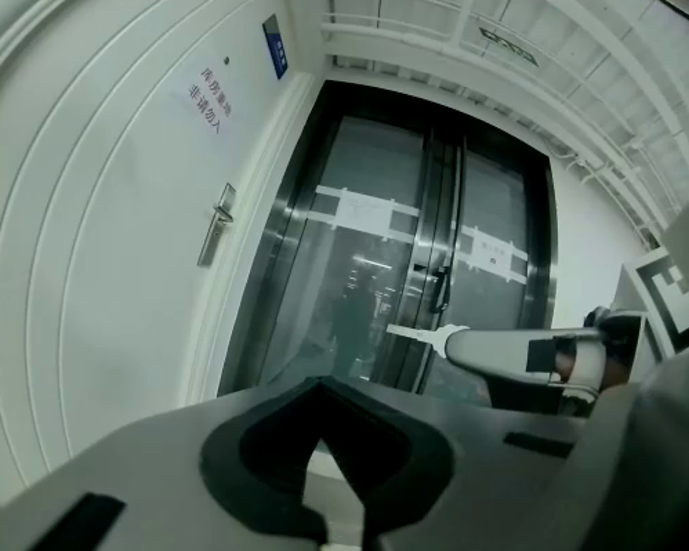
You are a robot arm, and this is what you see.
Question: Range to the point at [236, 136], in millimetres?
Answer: I'd say 612 millimetres.

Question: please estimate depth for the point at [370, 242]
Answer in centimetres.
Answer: Its depth is about 117.2 centimetres.

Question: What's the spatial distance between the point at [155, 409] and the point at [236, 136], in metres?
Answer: Best guess: 1.042 metres.

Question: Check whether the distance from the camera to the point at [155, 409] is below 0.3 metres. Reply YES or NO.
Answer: NO.

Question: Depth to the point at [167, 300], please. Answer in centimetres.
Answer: It's about 50.7 centimetres away.

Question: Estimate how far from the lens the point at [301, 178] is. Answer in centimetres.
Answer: The camera is 116.6 centimetres from the point at [301, 178].

